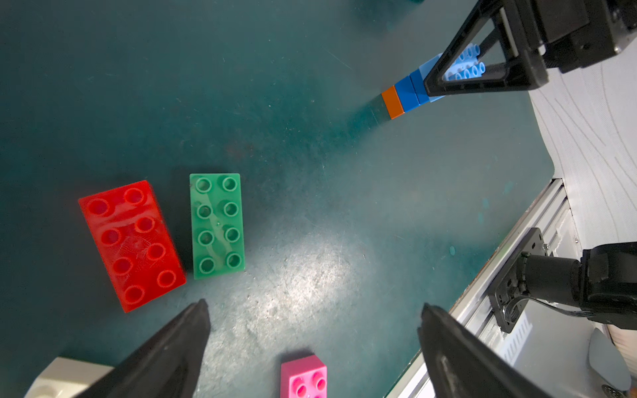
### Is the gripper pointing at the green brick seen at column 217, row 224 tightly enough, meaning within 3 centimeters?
nope

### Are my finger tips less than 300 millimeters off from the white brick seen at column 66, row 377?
yep

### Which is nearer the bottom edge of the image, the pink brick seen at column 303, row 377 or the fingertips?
the pink brick seen at column 303, row 377

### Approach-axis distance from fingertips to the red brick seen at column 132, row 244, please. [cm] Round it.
4 centimeters

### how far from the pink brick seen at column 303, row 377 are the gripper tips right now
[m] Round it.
0.10 meters

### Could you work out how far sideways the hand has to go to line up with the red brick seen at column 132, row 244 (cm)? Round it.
left: 10 centimeters

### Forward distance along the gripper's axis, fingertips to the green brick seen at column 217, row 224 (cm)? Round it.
6 centimeters

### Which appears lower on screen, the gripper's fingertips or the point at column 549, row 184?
the gripper's fingertips

